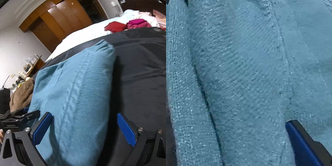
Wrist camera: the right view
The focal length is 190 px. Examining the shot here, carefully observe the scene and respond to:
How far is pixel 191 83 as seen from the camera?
9.4 cm

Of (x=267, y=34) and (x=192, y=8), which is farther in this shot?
(x=267, y=34)

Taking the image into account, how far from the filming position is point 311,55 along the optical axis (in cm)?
14.8

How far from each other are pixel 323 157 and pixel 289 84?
58mm

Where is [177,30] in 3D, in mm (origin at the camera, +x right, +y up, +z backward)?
(-43, 33, -104)

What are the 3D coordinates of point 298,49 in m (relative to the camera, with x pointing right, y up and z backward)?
(0.041, 0.026, -0.145)

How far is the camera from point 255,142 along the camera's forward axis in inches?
3.54

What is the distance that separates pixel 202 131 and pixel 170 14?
0.079 m

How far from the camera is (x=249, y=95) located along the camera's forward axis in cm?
9.7

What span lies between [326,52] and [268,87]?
0.080 meters

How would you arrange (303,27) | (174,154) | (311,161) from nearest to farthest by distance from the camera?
(311,161), (174,154), (303,27)

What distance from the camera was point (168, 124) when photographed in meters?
0.121

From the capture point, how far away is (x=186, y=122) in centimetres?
8.5

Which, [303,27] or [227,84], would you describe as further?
[303,27]

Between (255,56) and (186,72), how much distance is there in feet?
0.147

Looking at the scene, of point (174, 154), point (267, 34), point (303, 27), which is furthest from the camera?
point (303, 27)

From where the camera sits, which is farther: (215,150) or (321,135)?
(321,135)

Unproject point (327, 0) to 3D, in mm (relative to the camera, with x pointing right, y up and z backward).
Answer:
(106, 99, -204)

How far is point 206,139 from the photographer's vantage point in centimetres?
8.7

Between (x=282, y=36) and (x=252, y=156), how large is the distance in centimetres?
9.5

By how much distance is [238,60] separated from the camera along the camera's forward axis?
10.1cm

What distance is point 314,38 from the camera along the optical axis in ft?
0.527

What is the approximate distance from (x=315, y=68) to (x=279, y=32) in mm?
41
